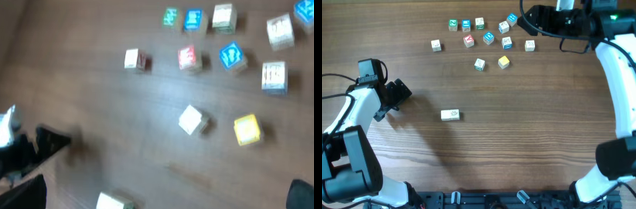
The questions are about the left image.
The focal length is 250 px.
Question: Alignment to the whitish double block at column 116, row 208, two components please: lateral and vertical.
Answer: 8.8 cm to the left, 27.7 cm down

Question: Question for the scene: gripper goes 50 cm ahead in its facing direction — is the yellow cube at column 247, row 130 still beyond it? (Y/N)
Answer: N

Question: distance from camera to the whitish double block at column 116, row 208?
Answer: about 42.7 cm

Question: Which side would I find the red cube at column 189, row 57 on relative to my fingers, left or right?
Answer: right

